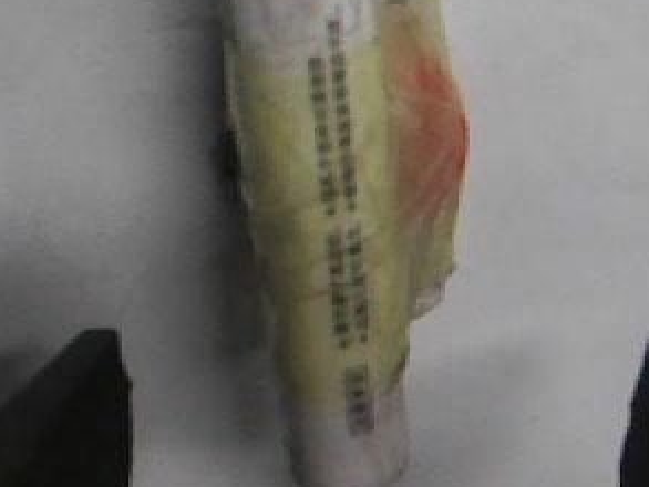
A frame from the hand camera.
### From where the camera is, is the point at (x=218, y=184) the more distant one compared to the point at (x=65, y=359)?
Yes

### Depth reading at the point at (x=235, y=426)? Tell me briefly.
The point at (x=235, y=426) is at a depth of 168 millimetres.

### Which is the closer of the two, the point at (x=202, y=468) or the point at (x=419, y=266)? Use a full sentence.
Of the point at (x=202, y=468) and the point at (x=419, y=266), the lower depth value goes to the point at (x=419, y=266).

